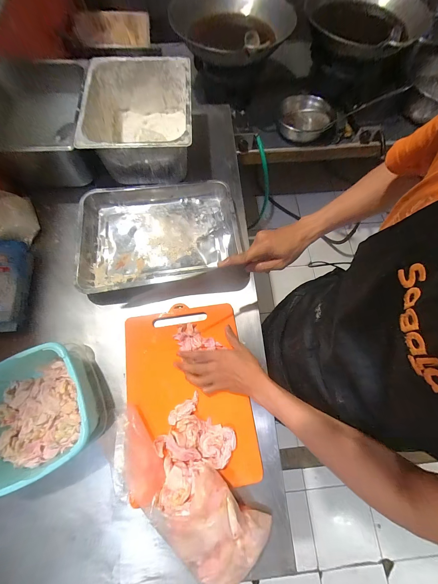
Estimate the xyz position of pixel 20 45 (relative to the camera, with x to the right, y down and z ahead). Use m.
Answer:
(-0.746, -0.929, 0.857)

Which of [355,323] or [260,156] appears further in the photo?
[260,156]

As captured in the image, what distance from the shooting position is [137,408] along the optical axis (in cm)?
47.1

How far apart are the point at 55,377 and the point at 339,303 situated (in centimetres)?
54.2

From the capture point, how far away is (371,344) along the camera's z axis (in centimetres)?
27.1

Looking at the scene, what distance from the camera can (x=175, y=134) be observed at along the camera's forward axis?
2.431 feet

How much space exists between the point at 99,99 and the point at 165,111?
193mm

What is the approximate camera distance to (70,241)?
23.63 inches

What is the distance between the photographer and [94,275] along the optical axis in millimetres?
562

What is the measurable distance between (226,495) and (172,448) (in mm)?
120

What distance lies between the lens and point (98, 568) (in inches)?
15.33

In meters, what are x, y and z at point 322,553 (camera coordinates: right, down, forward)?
(0.486, 1.228, 1.070)

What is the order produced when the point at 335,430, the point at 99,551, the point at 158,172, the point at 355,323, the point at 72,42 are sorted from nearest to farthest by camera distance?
the point at 355,323 < the point at 335,430 < the point at 99,551 < the point at 158,172 < the point at 72,42

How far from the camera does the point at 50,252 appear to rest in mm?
588

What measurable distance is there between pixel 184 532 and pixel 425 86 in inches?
76.45

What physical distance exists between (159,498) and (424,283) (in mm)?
507

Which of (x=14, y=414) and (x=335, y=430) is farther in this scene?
(x=14, y=414)

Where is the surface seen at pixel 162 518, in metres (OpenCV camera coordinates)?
(-0.092, 0.370, 0.371)

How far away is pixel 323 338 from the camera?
13.80 inches

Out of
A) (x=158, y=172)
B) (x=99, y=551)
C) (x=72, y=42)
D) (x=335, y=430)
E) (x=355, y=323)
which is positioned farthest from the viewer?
(x=72, y=42)

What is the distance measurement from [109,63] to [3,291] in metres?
0.66

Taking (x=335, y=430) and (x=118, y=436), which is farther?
(x=118, y=436)

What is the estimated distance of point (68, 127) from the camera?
0.62m
